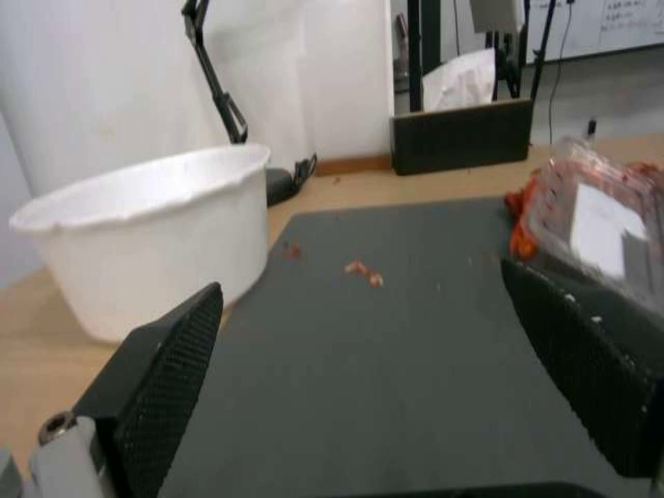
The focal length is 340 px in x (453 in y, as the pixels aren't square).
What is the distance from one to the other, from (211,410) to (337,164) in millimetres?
521

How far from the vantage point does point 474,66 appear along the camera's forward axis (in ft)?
1.959

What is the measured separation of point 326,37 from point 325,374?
533 millimetres

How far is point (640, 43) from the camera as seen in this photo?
205.8cm

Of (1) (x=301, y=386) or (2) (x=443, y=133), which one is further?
(2) (x=443, y=133)

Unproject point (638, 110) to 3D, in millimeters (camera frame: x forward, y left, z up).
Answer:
(2351, -2170, 736)

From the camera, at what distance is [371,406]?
0.205m

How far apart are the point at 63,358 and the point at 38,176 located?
792 mm

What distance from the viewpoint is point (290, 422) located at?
20.3 centimetres

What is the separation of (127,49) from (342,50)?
475mm

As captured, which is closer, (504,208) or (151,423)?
(151,423)

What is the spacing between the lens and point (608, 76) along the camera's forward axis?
91.26 inches

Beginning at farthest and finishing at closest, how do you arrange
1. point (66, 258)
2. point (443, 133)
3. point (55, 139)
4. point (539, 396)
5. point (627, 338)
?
point (55, 139) → point (443, 133) → point (66, 258) → point (539, 396) → point (627, 338)

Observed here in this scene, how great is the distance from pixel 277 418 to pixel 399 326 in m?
0.108

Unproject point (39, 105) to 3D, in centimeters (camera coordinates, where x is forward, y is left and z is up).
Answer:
(79.9, 69.7, 25.9)

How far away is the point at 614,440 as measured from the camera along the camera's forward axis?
0.072m

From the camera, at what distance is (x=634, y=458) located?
0.221 feet

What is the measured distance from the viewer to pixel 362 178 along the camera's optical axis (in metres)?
0.638

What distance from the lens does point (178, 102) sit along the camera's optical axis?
74.4 cm

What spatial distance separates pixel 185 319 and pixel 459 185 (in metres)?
0.507

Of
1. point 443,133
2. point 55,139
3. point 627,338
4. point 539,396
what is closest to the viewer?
point 627,338

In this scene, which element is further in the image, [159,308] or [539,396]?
[159,308]

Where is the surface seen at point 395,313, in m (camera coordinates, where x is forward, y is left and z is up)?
(0.278, -0.053, -0.040)
